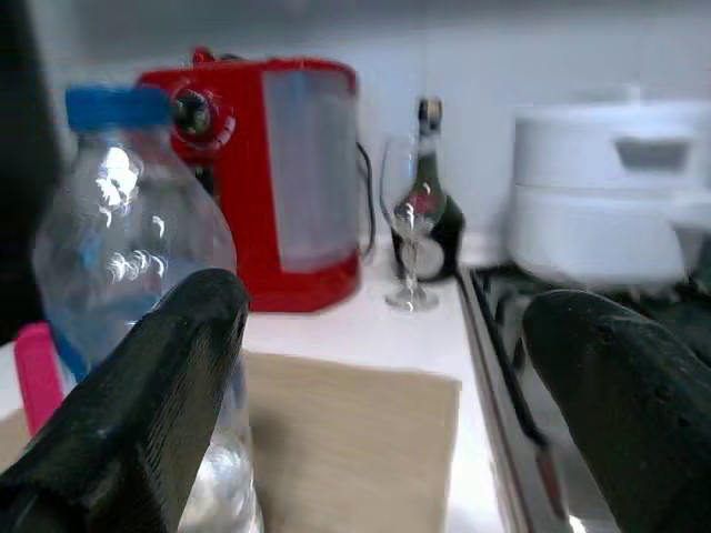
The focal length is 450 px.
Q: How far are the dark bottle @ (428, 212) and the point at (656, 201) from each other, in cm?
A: 22.7
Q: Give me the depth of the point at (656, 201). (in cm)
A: 40.9
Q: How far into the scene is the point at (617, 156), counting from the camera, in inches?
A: 16.0
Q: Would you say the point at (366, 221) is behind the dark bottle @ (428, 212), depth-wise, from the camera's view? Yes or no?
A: Yes.
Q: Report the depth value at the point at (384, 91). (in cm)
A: 62.5
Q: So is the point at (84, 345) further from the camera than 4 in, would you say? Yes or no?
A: Yes.
